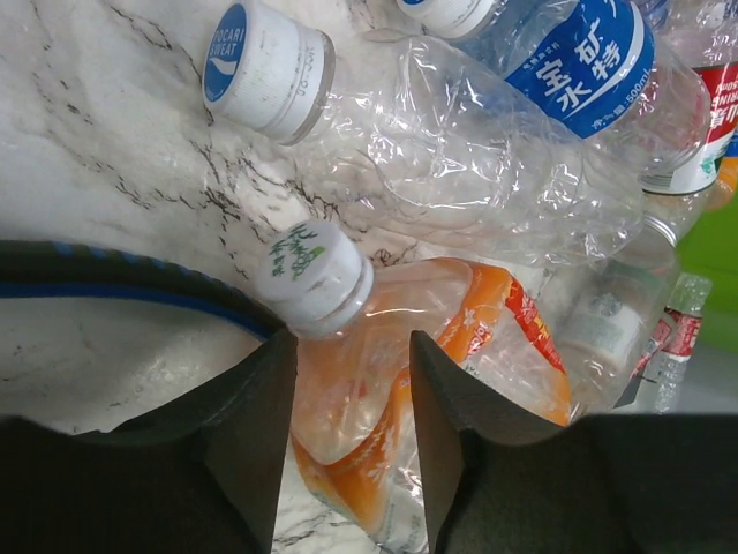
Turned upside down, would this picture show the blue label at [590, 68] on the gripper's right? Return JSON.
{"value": "no"}
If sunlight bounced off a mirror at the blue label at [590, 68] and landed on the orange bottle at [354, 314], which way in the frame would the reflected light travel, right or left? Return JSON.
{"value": "left"}
